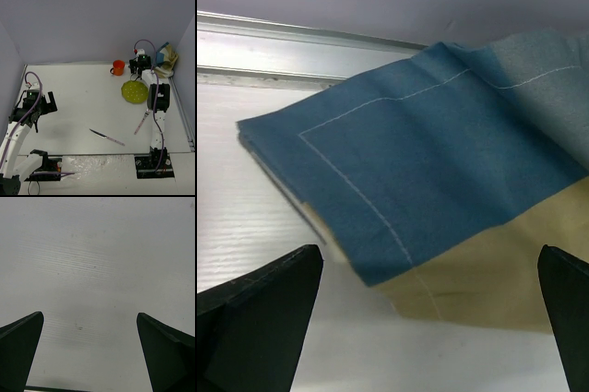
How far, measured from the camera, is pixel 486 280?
0.201 m

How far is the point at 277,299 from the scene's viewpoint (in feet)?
0.366

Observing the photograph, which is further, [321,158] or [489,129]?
[489,129]

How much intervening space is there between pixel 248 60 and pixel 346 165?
75mm

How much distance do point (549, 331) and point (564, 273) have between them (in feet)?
0.368

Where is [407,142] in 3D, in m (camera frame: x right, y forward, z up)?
(0.008, 0.207, 0.030)

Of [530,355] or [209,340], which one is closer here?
[209,340]

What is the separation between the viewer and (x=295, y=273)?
12.6 centimetres

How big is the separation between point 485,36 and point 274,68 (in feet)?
0.391

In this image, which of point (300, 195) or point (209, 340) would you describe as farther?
point (300, 195)

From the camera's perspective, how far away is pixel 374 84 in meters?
0.209

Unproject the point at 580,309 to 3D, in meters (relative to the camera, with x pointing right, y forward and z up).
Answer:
(0.054, 0.100, -0.033)

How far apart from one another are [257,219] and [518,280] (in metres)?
0.145

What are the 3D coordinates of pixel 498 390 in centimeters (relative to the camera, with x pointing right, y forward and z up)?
(5.8, 19.2, -10.7)

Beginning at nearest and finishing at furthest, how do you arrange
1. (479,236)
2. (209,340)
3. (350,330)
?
1. (209,340)
2. (350,330)
3. (479,236)

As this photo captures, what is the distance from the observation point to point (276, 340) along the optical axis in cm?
11.1

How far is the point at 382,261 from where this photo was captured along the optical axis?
0.627 ft

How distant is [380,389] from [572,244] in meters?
0.140

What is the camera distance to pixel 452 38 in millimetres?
211

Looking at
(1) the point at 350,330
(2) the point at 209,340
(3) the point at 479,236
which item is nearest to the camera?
(2) the point at 209,340

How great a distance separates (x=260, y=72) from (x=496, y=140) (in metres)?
0.137

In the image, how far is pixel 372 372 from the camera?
18.2 centimetres

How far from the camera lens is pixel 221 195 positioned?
0.595 feet
